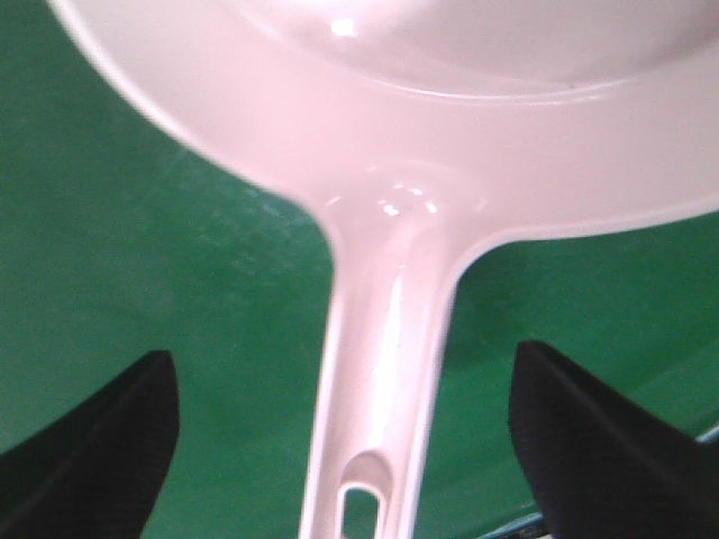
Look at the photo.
Identify whichever of the spot at pixel (617, 409) and the spot at pixel (547, 17) lies farther from the camera.
A) the spot at pixel (547, 17)
B) the spot at pixel (617, 409)
A) the spot at pixel (547, 17)
I'm trying to tell which is farther from the camera, the spot at pixel (389, 238) or the spot at pixel (179, 211).
A) the spot at pixel (389, 238)
B) the spot at pixel (179, 211)
B) the spot at pixel (179, 211)
What distance separates the spot at pixel (420, 434) from the camera?
A) 135 mm
B) 29 mm
C) 292 mm
D) 62 mm
A) 135 mm
Find the depth of the spot at pixel (336, 445).
A) 239 mm
B) 142 mm
C) 404 mm
B) 142 mm
depth from camera for the spot at pixel (256, 225)
A) 74 mm
B) 127 mm
C) 220 mm
C) 220 mm
